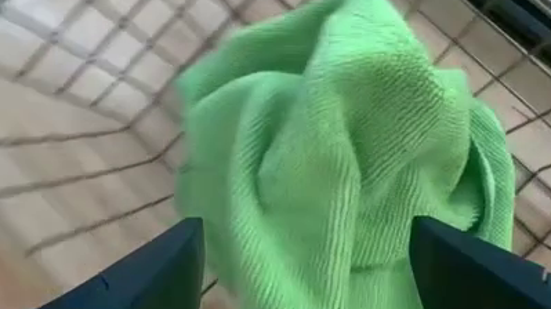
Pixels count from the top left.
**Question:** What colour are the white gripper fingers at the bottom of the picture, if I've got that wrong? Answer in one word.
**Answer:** Black

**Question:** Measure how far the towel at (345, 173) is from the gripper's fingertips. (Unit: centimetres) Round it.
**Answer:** Around 5 centimeters, I'd say.

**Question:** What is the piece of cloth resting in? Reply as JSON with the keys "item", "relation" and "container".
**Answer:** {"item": "cloth", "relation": "in", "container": "wire basket"}

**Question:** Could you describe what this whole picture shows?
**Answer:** A crumpled green ribbed cloth lies in a basket made of thin dark wire, seen from close up. Two dark gripper fingers reach in from the bottom corners, one on each side of the cloth. Pale surfaces show through the gaps in the wire, and parts of the view are blurry.

